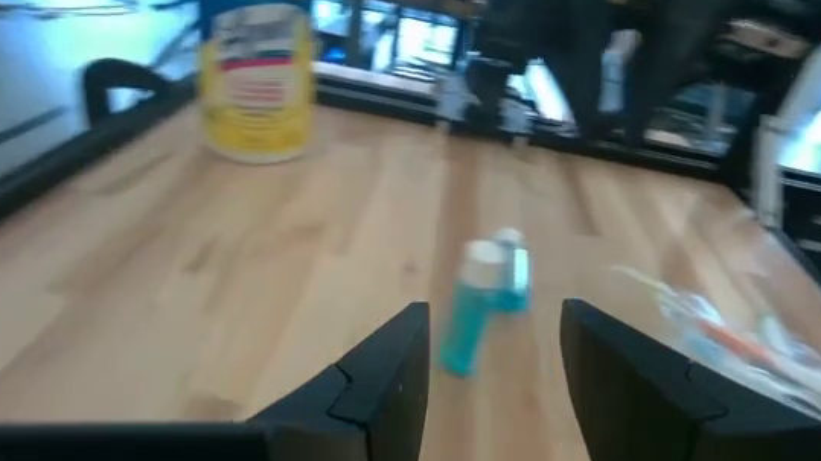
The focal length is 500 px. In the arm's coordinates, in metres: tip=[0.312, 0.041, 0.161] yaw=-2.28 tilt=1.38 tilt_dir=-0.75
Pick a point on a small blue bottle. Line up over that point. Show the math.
Small blue bottle: pixel (485, 260)
Where the gripper would land: below the picture
Gap right in the picture ≈ 0.022 m
Gap up in the picture ≈ 0.147 m
Picture right, in the arm's axes = (cos(yaw), sin(yaw)) = (cos(-2.28), sin(-2.28)) = (-0.651, -0.759)
Picture up, in the arm's axes = (-sin(yaw), cos(yaw)) = (0.759, -0.651)
Move = gap right · picture right + gap up · picture up = 0.022 · (-0.651, -0.759) + 0.147 · (0.759, -0.651) = (0.097, -0.112) m
Target = tip + move = (0.312, 0.041) + (0.097, -0.112) = (0.409, -0.071) m
Distance to move = √(0.097² + (-0.112)²) = 0.148 m
Lined up to begin with (within 0.02 m)? 0.148 ≥ 0.02, so no
